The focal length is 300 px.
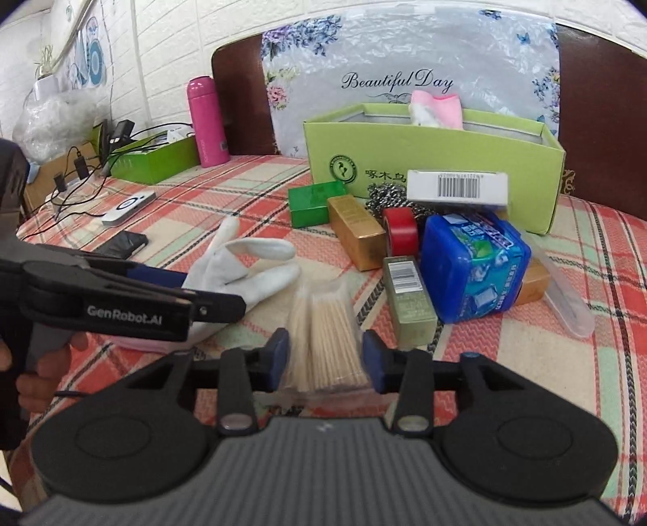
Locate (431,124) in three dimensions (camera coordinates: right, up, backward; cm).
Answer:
(12.0, 15.3, -29.6)

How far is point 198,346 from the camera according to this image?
0.185 m

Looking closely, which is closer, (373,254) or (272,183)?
(373,254)

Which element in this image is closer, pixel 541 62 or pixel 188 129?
pixel 541 62

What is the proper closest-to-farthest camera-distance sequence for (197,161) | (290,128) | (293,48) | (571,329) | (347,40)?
(571,329) → (347,40) → (293,48) → (290,128) → (197,161)

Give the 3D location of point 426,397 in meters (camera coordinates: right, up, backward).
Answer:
(0.025, -0.034, -0.066)

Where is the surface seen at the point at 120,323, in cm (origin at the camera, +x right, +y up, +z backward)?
(-8.5, -2.6, -10.4)

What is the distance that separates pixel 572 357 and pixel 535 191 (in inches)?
6.11

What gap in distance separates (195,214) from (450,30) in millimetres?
426

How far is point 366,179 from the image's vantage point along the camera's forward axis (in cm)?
31.9

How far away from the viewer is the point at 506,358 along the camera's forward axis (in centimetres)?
15.1

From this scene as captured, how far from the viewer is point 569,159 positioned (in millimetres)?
292

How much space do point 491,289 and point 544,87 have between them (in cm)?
32.2

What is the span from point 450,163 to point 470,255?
0.143 metres

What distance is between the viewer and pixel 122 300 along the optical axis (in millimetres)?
104

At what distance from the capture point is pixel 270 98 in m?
0.494

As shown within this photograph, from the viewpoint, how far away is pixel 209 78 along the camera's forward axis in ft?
1.641

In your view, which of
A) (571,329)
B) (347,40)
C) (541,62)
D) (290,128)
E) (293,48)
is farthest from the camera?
(290,128)

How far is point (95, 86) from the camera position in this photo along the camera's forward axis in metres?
0.863

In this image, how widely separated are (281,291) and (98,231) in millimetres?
368

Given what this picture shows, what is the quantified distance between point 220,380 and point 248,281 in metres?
0.131

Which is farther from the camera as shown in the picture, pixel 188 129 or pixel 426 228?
pixel 188 129

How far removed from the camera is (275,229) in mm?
307
